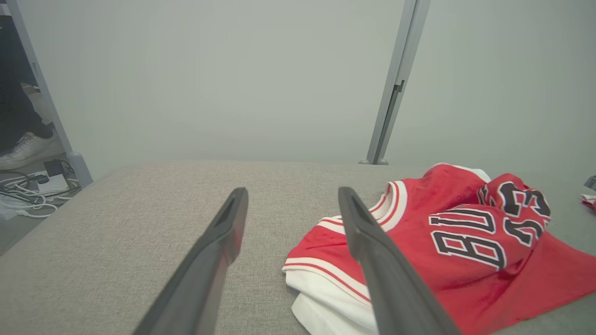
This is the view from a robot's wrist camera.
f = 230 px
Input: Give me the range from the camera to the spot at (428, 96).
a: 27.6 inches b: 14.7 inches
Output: a
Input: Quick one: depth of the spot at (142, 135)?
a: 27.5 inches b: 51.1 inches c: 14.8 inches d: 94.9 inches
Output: a
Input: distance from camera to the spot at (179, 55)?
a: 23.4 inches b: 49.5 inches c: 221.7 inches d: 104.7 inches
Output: a
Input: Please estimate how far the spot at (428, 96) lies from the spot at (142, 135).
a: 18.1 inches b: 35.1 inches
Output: b
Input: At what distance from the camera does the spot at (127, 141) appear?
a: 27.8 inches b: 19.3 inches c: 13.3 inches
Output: a
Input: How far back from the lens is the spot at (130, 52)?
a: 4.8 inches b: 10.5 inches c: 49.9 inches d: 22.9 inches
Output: d
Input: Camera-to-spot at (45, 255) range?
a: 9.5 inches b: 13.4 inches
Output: a
